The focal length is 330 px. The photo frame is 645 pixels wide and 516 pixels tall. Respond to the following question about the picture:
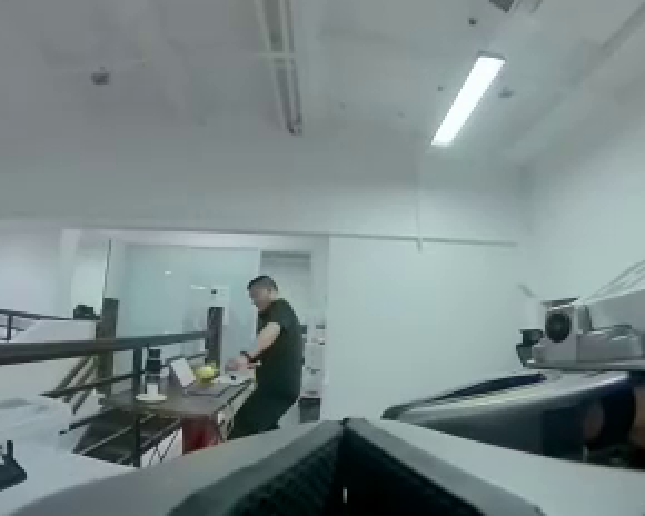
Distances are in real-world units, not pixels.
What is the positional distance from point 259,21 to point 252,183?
1951 mm

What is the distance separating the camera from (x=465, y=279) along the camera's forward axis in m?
3.818

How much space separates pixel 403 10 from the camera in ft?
7.204

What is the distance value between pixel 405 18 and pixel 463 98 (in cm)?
80.8

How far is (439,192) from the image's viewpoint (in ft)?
12.885

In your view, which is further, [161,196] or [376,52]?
[161,196]

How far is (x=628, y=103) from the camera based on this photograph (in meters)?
2.202

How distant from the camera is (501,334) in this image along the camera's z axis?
3724 mm

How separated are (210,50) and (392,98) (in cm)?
193.6

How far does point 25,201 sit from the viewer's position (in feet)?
12.469

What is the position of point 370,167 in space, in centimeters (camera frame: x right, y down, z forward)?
(57.9, -109.7, 395.8)

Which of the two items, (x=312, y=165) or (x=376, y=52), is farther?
(x=312, y=165)

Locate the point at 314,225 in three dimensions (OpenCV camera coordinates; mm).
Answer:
(-91, -375, 3878)

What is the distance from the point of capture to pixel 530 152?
3683 mm

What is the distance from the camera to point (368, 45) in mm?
2631

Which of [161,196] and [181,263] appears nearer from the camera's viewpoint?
[161,196]

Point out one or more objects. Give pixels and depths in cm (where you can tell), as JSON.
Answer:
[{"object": "strip light", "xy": [470, 98], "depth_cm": 231.0}, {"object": "standing person", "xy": [274, 352]}]

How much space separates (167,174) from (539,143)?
14.963 ft
